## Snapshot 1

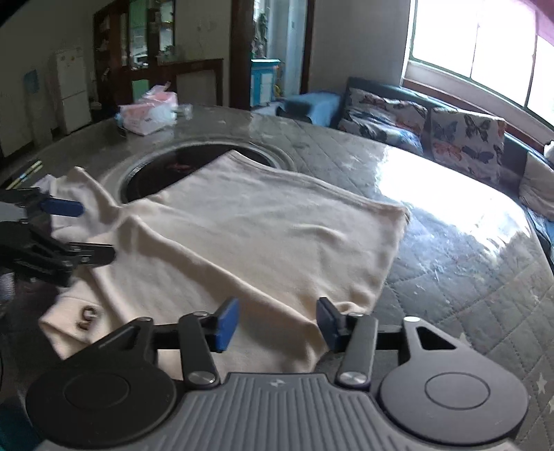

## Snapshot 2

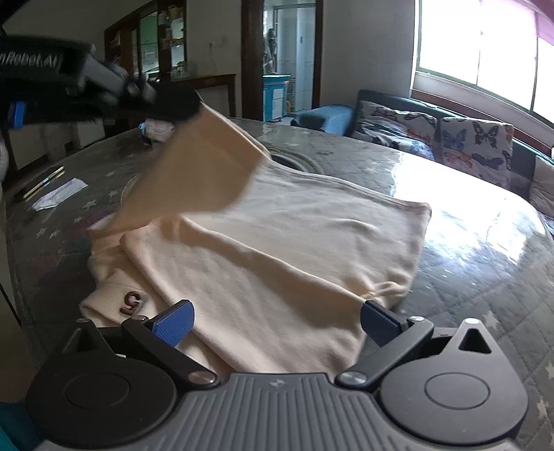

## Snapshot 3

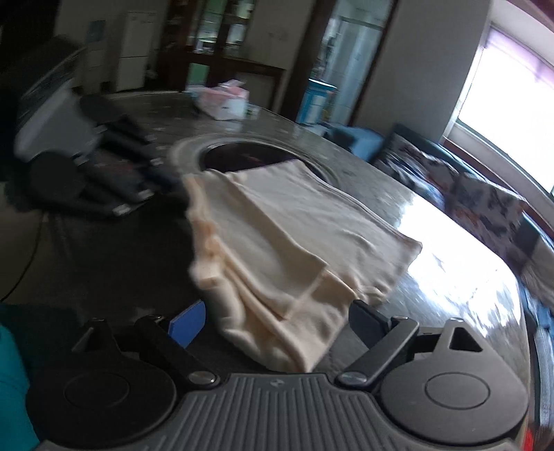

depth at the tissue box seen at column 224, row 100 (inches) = 22.2
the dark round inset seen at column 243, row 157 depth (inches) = 18.0
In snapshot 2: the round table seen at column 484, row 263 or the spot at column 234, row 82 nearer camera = round table seen at column 484, row 263
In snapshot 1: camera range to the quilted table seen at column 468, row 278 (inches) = 8.9
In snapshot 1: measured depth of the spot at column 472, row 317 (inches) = 7.4
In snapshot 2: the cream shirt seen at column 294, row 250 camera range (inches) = 9.5
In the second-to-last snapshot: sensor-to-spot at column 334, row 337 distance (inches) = 6.2
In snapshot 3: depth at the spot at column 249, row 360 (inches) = 7.0
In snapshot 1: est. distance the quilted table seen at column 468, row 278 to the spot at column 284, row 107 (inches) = 52.6
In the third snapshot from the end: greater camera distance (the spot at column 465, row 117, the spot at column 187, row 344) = spot at column 465, row 117
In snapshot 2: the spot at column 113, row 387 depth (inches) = 1.8
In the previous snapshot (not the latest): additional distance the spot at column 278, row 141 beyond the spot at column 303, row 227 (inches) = 9.9
